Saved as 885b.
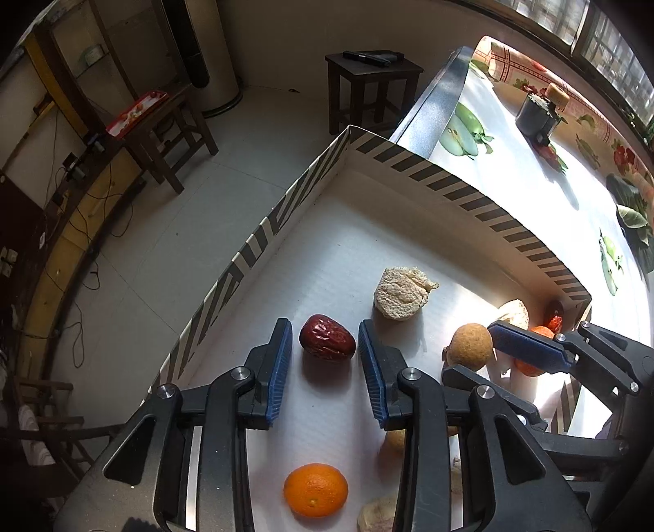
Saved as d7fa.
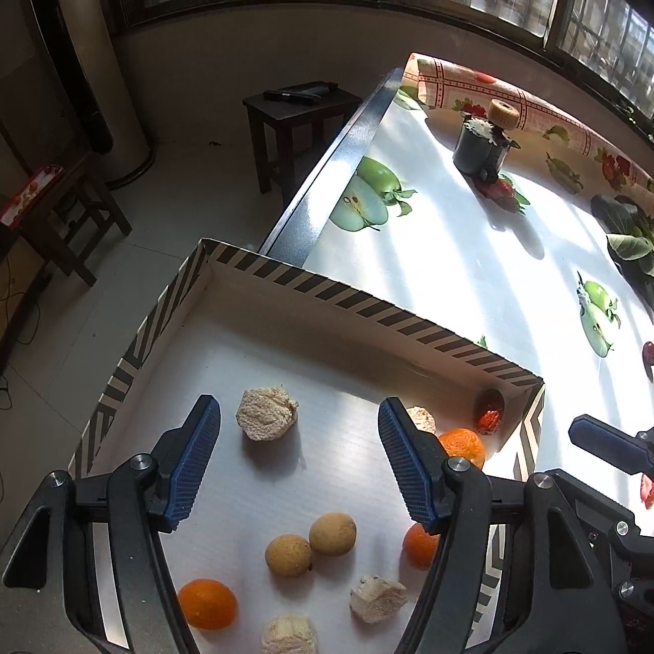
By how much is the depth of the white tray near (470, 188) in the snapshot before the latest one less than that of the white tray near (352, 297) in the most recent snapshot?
3.5 cm
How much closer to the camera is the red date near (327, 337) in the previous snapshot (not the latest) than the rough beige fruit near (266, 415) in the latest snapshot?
3.8 cm
